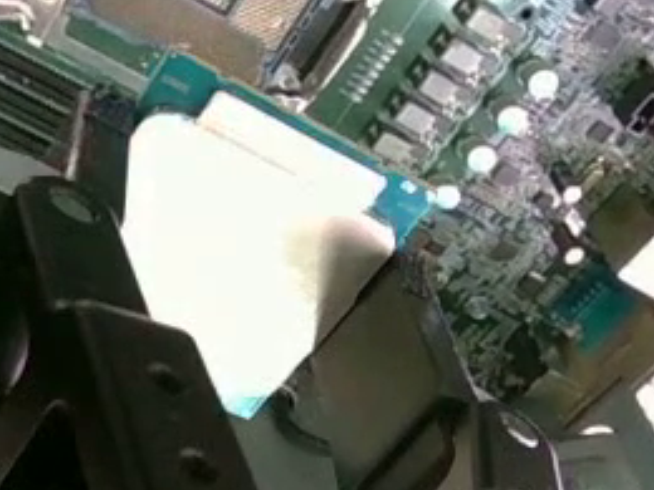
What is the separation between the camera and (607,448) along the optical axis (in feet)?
0.98

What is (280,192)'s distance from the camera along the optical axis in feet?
0.48

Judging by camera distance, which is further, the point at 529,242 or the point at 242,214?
the point at 529,242

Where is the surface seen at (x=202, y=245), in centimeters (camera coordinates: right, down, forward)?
(-1.8, 0.0, 14.6)

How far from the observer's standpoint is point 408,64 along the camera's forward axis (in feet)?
0.93

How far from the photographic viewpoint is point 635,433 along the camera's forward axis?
299 mm

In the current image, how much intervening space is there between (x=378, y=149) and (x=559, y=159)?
0.06 metres

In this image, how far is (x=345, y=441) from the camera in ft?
0.48

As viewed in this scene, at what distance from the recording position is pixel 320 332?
161mm

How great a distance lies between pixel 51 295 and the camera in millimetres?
93

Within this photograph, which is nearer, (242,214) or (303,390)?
(242,214)

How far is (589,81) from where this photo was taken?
0.958 feet

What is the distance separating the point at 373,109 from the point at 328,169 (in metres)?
0.14

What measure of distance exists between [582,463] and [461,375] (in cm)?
16.8

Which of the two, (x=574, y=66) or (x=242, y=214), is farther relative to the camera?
(x=574, y=66)

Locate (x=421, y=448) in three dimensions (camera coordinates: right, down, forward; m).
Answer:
(0.012, 0.027, 0.133)

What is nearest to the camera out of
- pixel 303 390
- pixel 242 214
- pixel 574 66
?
pixel 242 214

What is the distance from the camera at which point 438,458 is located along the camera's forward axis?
12.8cm

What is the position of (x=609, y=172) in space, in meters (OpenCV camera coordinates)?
(0.081, -0.021, 0.308)

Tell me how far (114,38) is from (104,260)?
17.6 centimetres

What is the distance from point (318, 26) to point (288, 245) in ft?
0.44

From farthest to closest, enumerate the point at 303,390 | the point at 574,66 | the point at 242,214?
the point at 303,390
the point at 574,66
the point at 242,214

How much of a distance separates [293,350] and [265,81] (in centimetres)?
13.2
